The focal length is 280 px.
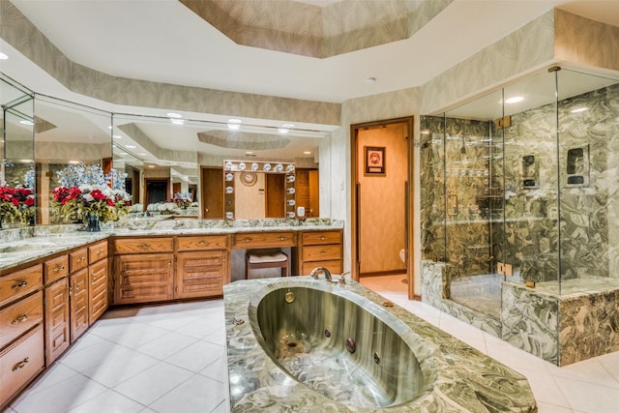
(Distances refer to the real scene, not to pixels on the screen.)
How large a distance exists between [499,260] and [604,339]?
110cm

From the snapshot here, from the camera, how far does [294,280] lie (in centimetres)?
220

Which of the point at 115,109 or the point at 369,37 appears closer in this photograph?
the point at 369,37

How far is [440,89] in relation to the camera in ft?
9.55

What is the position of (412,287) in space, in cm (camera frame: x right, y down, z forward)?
(120, 94, 325)

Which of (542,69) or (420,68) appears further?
(420,68)

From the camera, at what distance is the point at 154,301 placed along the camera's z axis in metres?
3.00

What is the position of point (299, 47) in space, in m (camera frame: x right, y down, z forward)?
(-0.09, -1.39, 2.45)

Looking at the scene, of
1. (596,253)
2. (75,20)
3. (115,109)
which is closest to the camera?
(75,20)

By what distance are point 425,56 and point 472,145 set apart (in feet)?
4.76

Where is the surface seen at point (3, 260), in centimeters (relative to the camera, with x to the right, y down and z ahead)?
(-171, 30, 156)

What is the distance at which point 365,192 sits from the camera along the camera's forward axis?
4219 millimetres

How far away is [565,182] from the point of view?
101 inches

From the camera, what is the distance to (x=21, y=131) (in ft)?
8.04

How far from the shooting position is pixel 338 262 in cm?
366

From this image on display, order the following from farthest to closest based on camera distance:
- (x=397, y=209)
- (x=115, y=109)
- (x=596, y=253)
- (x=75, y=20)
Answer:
(x=397, y=209), (x=115, y=109), (x=596, y=253), (x=75, y=20)

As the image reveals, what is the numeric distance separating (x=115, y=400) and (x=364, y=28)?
10.3 ft

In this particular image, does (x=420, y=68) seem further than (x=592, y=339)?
Yes

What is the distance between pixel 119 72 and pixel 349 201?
2.82 metres

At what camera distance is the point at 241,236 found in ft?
10.8

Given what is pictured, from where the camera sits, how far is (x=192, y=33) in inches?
82.7

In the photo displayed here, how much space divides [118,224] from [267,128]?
213 centimetres

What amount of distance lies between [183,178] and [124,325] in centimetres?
171
